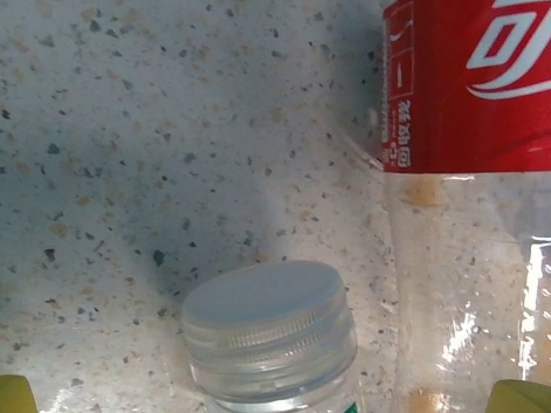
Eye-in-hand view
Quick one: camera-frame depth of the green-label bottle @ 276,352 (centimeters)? 9.3 cm or so.
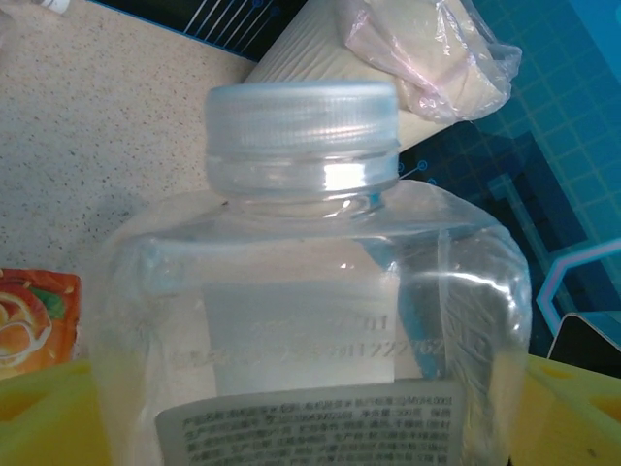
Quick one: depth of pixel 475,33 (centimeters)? 53.3 cm or so.
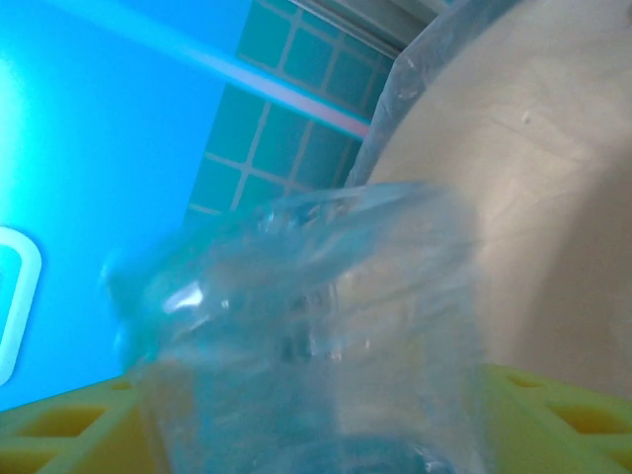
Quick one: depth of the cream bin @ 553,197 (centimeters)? 27.7 cm or so.
